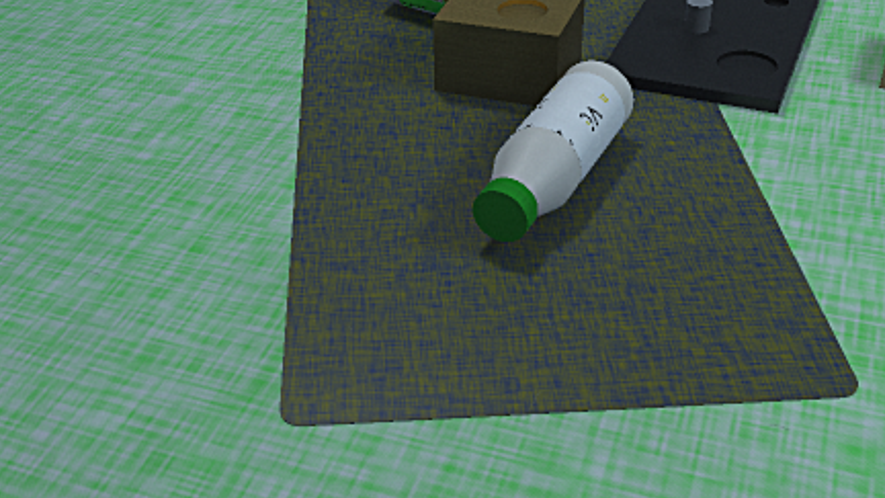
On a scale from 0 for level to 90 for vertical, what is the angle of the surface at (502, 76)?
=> 90°.
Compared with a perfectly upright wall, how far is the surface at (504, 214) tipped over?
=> 0°.
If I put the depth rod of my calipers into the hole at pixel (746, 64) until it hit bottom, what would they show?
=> 0.3 cm.
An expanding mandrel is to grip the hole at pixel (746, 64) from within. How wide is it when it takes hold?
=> 3.6 cm.
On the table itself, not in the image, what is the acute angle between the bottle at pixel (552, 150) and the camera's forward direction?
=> 28°.
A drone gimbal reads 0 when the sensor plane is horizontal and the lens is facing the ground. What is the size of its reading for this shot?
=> 53°.
